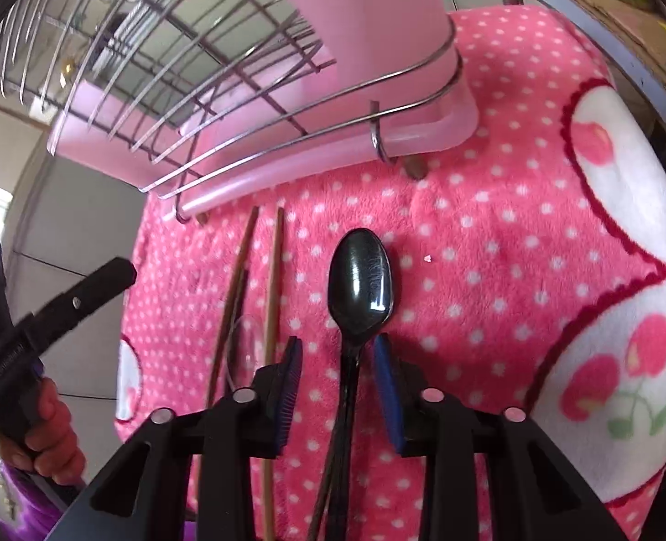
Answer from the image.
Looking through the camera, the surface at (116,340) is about 653 millimeters away.
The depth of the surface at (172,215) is 215 millimeters.
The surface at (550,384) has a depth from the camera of 89 millimeters.
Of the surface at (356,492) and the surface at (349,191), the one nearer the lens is the surface at (356,492).
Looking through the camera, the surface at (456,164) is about 136 millimeters away.
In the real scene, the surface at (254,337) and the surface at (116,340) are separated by 797 millimeters, point to point.
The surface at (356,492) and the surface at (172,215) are 247 millimeters apart.
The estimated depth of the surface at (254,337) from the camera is 173 millimeters.
